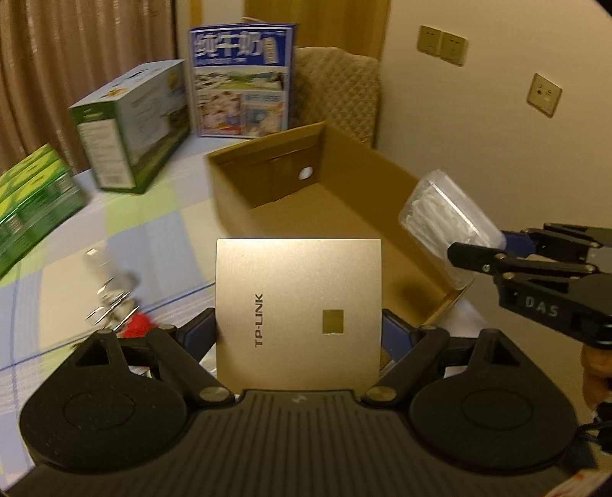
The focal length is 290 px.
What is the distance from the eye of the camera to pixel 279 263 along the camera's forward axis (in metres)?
0.14

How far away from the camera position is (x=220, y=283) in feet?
0.47

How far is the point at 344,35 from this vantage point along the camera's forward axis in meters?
0.69

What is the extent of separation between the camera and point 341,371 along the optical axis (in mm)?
130

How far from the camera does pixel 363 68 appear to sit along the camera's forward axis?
0.74 m

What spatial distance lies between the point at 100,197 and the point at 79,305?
26.4cm

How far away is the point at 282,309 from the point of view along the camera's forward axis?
0.455 ft

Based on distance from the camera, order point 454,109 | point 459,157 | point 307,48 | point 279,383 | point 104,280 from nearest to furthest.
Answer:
1. point 279,383
2. point 104,280
3. point 307,48
4. point 454,109
5. point 459,157

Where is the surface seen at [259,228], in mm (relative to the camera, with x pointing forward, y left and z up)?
(289, 40, 15)

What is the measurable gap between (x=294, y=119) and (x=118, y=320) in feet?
2.13

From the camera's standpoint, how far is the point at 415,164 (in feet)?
3.01

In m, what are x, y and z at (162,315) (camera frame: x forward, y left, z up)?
(0.342, 0.181, -0.097)

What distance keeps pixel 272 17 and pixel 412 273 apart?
2.206 feet

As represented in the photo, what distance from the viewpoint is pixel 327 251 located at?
142 millimetres

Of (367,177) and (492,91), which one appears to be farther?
(492,91)

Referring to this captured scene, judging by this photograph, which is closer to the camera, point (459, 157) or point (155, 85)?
point (155, 85)

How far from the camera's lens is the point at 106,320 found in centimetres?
30.0

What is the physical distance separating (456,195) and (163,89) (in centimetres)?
57.2

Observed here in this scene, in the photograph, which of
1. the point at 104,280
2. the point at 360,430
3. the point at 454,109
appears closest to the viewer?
the point at 360,430

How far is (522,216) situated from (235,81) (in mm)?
837

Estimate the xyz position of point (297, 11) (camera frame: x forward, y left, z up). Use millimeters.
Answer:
(567, 4, 607)

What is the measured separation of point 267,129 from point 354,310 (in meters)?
0.59

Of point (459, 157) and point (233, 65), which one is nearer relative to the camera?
point (233, 65)
